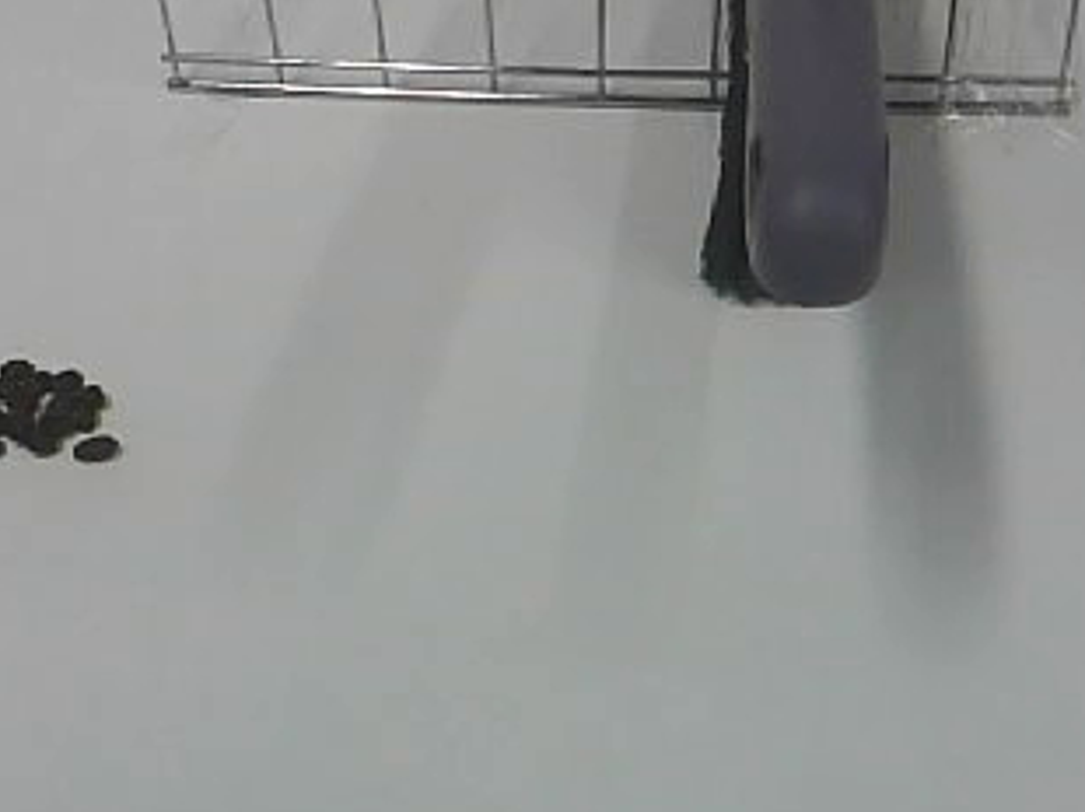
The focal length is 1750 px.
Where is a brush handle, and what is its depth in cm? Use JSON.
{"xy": [813, 36], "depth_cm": 35.6}
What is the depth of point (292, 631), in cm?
44.3
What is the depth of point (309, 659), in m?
0.44
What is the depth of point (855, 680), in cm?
42.2
